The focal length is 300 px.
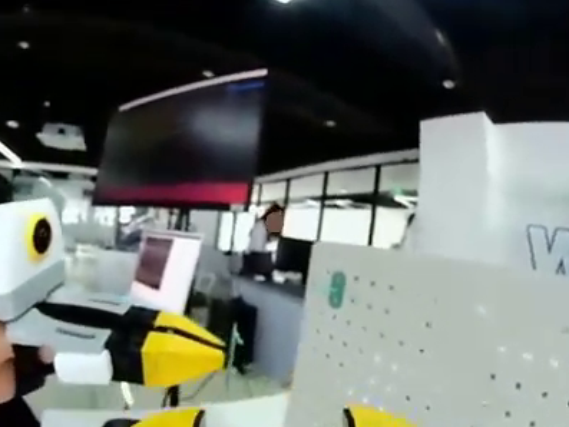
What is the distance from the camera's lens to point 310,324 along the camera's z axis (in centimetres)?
38.3

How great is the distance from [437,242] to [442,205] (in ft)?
1.112

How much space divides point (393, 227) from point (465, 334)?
375.1cm

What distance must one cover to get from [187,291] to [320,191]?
434.2 centimetres

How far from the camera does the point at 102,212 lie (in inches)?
177.90

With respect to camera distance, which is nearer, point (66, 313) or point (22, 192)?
point (66, 313)

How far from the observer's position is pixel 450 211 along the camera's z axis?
7.880 feet

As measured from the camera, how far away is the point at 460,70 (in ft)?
6.453

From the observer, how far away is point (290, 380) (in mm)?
2138

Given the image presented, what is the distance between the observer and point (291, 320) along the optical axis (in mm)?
2249

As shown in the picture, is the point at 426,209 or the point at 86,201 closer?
the point at 426,209

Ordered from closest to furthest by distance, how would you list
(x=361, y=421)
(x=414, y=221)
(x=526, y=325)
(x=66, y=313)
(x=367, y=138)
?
1. (x=361, y=421)
2. (x=66, y=313)
3. (x=526, y=325)
4. (x=414, y=221)
5. (x=367, y=138)

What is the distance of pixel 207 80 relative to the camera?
734mm

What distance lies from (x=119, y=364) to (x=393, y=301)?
25.3 centimetres

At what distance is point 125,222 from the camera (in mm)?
4415

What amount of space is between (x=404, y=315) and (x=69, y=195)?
5.586 meters

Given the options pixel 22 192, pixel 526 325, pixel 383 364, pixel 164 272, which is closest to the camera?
pixel 526 325

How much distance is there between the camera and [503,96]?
1.974 metres

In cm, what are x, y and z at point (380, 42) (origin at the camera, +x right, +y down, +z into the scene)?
(73.1, -135.4, 200.1)

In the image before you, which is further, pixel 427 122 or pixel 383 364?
pixel 427 122

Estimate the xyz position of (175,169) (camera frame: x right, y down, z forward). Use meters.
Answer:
(-0.266, -0.115, 0.717)

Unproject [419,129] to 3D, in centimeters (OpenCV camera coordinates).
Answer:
(147.9, -98.3, 307.0)

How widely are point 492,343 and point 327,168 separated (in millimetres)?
4672
